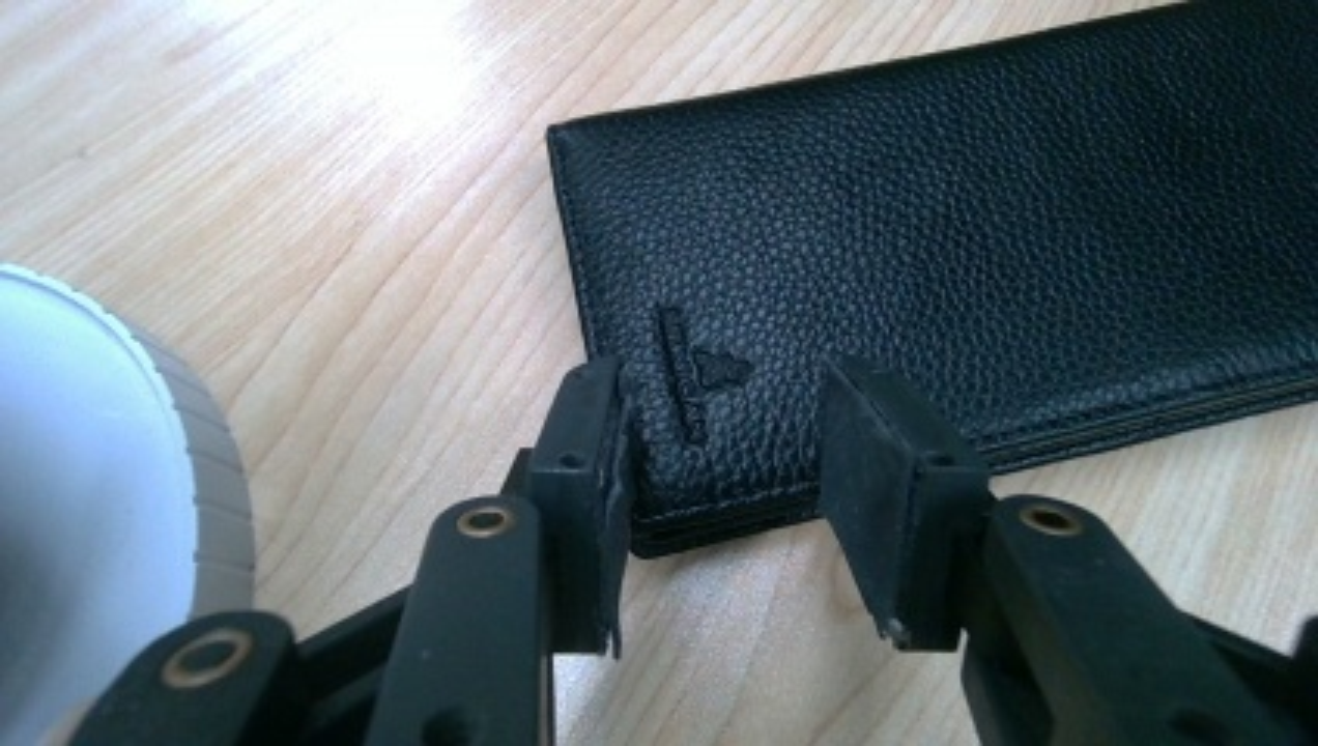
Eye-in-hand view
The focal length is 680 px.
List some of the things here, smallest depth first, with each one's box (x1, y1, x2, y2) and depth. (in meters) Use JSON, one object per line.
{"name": "white round container", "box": [0, 264, 255, 743], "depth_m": 0.115}
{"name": "black leather wallet", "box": [547, 0, 1318, 556], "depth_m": 0.131}

